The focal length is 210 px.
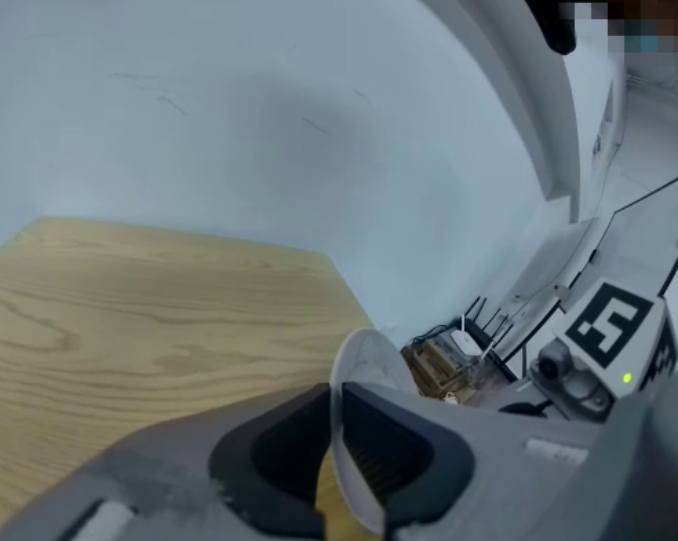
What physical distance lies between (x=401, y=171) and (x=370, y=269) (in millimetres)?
258

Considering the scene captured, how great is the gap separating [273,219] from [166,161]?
20.8 cm

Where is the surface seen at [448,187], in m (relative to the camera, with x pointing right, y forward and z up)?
(0.300, 0.518, 0.226)

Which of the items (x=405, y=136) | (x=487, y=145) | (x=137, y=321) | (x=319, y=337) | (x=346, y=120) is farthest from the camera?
(x=487, y=145)

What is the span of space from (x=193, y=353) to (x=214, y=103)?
0.335 metres

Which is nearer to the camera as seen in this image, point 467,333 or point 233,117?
point 233,117

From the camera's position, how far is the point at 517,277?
3.791 feet

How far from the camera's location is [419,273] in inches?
26.43

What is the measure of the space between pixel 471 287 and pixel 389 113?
0.902 metres

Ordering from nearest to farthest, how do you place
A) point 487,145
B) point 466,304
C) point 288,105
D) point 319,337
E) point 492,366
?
1. point 319,337
2. point 288,105
3. point 487,145
4. point 466,304
5. point 492,366

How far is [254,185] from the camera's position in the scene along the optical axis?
326 millimetres

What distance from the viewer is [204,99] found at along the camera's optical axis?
0.722 feet

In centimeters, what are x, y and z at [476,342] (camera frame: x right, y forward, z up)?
(82.6, 109.6, -42.4)

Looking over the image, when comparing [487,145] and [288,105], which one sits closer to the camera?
[288,105]

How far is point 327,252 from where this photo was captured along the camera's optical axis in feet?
1.541

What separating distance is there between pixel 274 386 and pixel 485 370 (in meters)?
1.555

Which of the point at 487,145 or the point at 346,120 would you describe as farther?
the point at 487,145

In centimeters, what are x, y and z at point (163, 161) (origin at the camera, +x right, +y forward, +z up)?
(-26.7, 23.9, 17.1)

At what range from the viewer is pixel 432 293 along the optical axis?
2.590 ft

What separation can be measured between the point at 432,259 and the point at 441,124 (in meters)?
0.402

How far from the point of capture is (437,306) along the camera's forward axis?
2.872 feet

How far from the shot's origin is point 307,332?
23.9 cm

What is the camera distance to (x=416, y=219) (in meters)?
0.532
